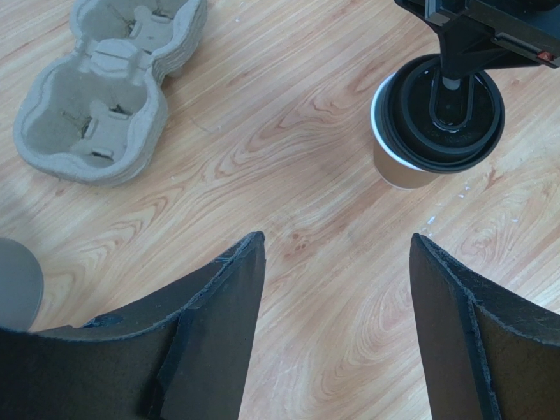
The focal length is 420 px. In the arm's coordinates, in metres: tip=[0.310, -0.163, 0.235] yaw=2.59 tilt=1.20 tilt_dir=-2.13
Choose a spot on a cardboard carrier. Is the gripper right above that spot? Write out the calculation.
Cardboard carrier: at (111, 86)
Going straight down, the gripper lands at: (334, 298)
Gap right in the picture: about -0.194 m
Gap up in the picture: about 0.170 m
Picture right, in the arm's axes = (cos(yaw), sin(yaw)) = (cos(2.59), sin(2.59)) = (-0.852, 0.524)
Picture up, in the arm's axes = (-sin(yaw), cos(yaw)) = (-0.524, -0.852)
Move = gap right * picture right + gap up * picture up = -0.194 * (-0.852, 0.524) + 0.170 * (-0.524, -0.852) = (0.076, -0.246) m
Target = tip + move = (0.310, -0.163) + (0.076, -0.246) = (0.386, -0.409) m
Length of the move = sqrt(0.076^2 + (-0.246)^2) = 0.257 m
Lined up (within 0.02 m)? 0.257 >= 0.02, so no
